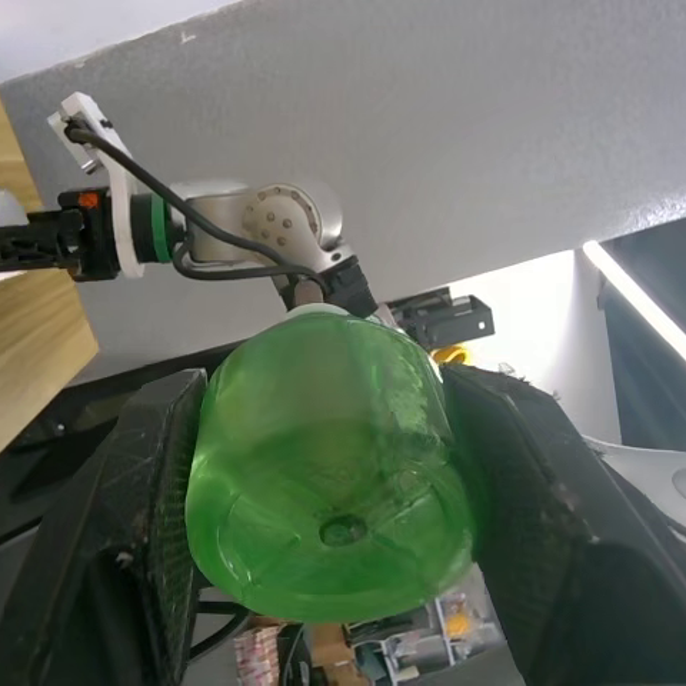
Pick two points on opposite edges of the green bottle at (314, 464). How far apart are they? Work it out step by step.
True span ≈ 4.9 cm
Edges: (280, 323), (353, 620)
Span in the image = √((353 − 280)² + (620 − 323)²) = 306 px
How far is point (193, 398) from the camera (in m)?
0.091
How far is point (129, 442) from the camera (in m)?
0.075
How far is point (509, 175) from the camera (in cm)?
76.6
